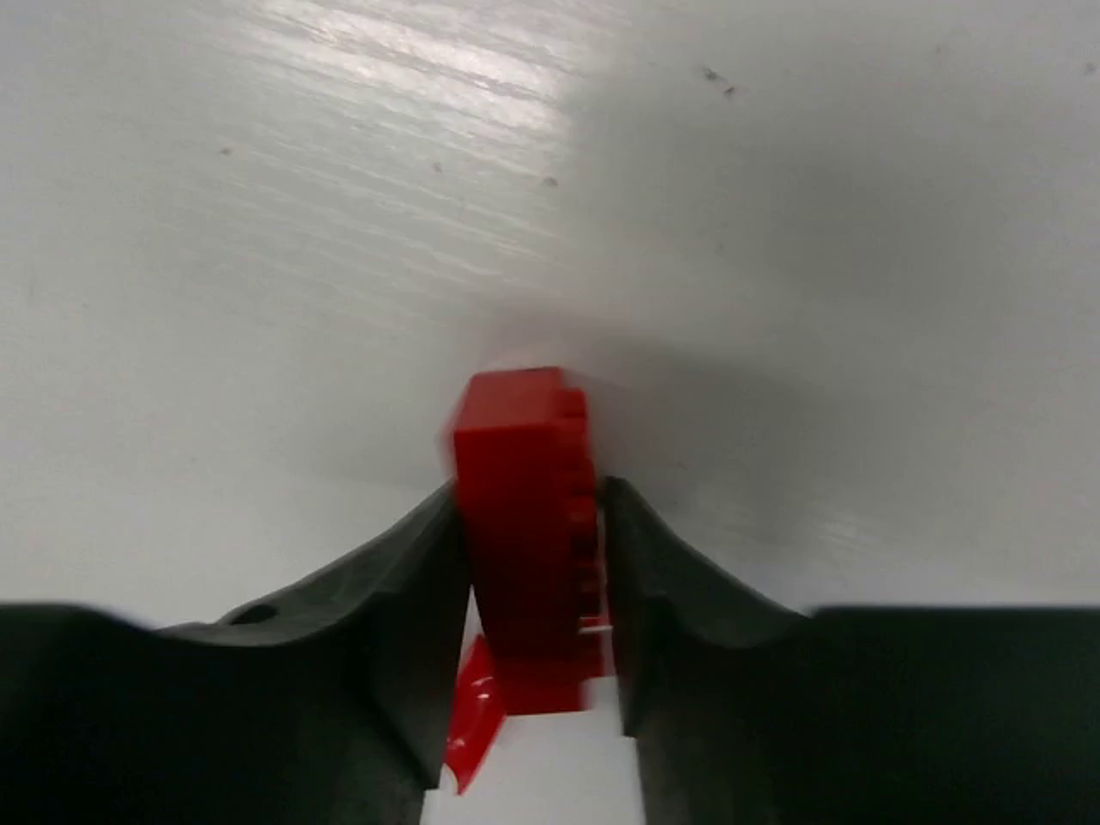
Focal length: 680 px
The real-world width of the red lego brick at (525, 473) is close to 2 cm.
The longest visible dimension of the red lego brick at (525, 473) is 7 cm.
